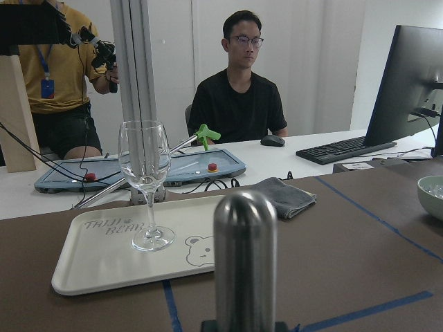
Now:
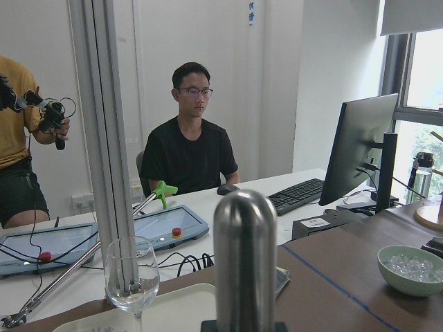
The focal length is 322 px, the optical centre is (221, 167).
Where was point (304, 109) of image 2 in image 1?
[366, 70]
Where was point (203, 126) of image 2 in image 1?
[253, 79]
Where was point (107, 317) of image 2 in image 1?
[129, 212]
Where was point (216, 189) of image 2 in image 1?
[260, 140]
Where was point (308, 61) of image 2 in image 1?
[375, 15]
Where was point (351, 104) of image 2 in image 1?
[407, 29]
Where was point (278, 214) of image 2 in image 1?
[321, 163]
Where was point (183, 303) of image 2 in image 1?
[202, 209]
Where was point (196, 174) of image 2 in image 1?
[242, 127]
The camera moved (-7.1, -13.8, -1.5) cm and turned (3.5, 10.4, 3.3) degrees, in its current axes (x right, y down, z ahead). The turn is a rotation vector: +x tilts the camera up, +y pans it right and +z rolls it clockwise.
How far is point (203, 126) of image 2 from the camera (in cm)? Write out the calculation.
Match in image 1: (253, 79)
Lens distortion: small
Without the rotation = (253, 79) rotated by (-3.5, -10.4, -3.3) degrees = (190, 100)
Disparity in y = 100 − 126 = -26 px
Pixels from centre = 100 − 167 = -67 px
Depth = (focal length × move down − pixels from centre × move ahead) / disparity = (322 × (-13.8) − (-67) × (-1.5)) / (-26) = (-4443.6 − 100.5) / (-26) = -4544.1 / (-26) = 174.8 cm
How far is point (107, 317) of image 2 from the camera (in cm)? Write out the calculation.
Match in image 1: (129, 212)
Lens distortion: small
Without the rotation = (129, 212) rotated by (-3.5, -10.4, -3.3) degrees = (64, 244)
Disparity in y = 244 − 317 = -73 px
Pixels from centre = 244 − 167 = 77 px
Depth = (focal length × move down − pixels from centre × move ahead) / disparity = (322 × (-13.8) − 77 × (-1.5)) / (-73) = (-4443.6 − (-115.5)) / (-73) = -4328.1 / (-73) = 59.3 cm
